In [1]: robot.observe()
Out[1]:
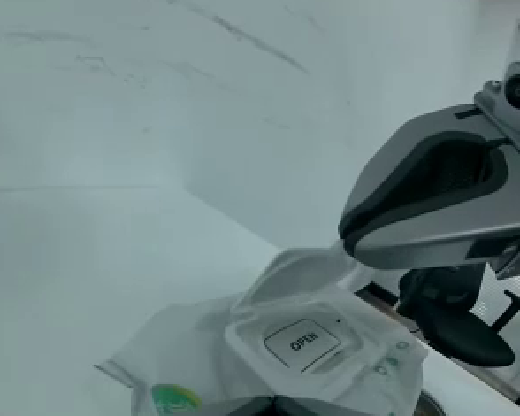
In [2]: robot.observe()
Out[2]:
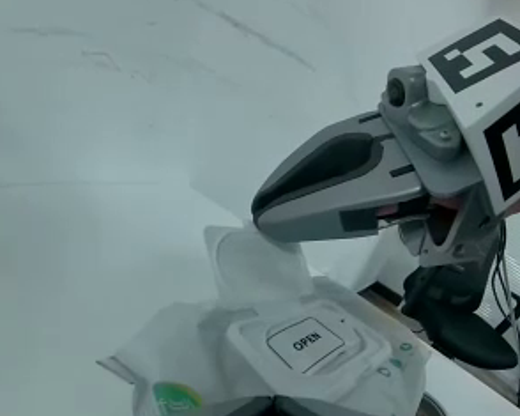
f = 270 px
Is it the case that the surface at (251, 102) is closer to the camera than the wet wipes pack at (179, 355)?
No.
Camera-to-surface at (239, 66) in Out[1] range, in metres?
0.544 metres.
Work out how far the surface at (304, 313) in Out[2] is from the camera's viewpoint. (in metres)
0.156 metres.
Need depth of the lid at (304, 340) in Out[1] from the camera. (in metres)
0.136 metres.
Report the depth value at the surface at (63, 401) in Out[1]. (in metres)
0.105 metres.
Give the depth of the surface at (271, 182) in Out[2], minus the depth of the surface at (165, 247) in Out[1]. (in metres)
-0.114 metres.
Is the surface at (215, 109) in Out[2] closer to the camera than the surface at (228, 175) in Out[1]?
Yes.
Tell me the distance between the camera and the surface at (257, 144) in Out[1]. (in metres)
0.663 metres.
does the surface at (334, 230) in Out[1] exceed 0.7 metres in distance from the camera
Yes.
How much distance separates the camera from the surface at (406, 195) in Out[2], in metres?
0.138 metres.
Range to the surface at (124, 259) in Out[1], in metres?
0.254 metres.
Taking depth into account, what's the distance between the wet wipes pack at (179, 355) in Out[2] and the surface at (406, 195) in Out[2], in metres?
0.148 metres.
